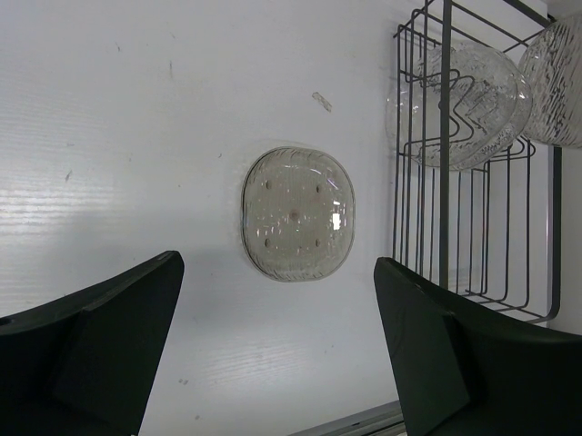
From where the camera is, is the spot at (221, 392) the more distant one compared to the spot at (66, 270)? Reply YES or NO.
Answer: YES.
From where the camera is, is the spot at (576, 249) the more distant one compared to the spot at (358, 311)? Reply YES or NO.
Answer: YES.
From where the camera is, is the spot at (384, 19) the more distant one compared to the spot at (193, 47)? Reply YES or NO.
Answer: YES.
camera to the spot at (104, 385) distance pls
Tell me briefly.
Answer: Roughly 91 mm from the viewpoint.
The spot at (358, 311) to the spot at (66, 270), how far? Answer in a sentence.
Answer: They're about 318 mm apart.
